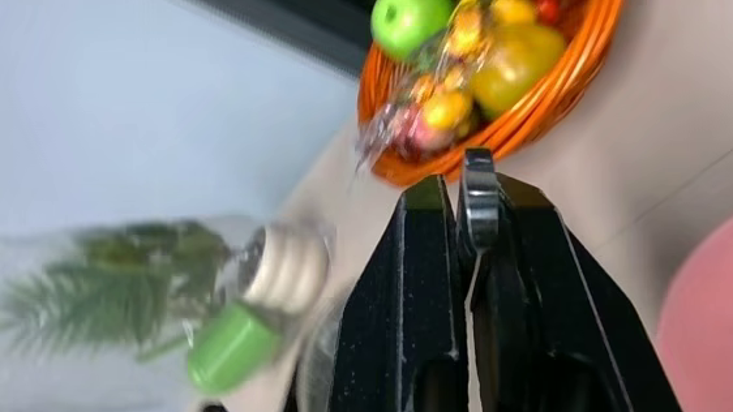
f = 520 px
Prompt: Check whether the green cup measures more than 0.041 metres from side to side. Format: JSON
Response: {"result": true}

